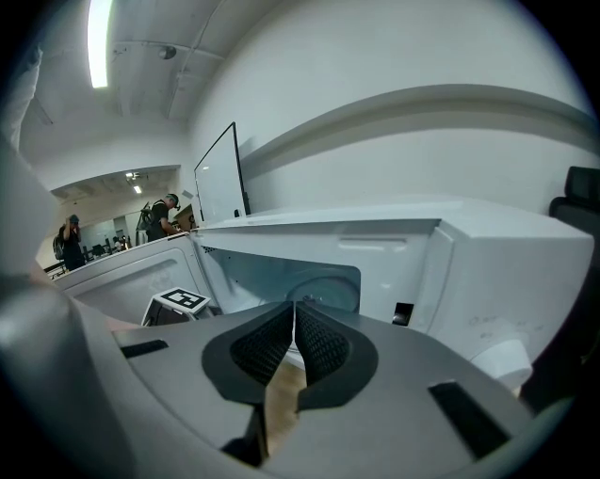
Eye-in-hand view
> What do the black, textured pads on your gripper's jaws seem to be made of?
Rubber or soft plastic
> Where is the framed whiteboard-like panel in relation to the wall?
The framed panel is next to the white wall, behind the white appliance.
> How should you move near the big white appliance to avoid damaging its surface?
Slowly, without scraping its painted surface
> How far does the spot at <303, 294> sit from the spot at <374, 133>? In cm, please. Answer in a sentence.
My estimate is 86.4 cm.
